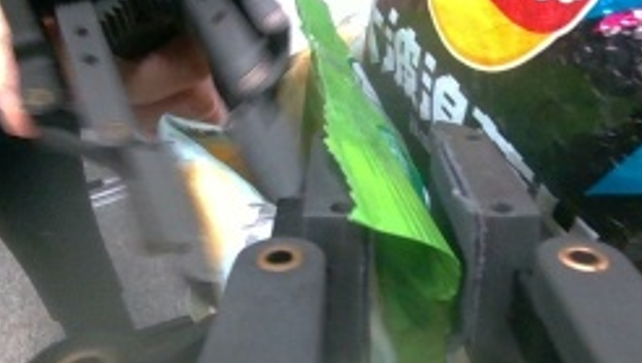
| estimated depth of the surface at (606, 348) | 0.053m. |
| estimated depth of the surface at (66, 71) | 0.154m. |
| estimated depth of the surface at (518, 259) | 0.075m. |
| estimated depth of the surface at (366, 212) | 0.079m. |
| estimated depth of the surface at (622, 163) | 0.086m. |
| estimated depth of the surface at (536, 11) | 0.098m. |
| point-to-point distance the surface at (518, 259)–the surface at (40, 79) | 0.124m. |
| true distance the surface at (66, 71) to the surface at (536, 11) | 0.121m. |
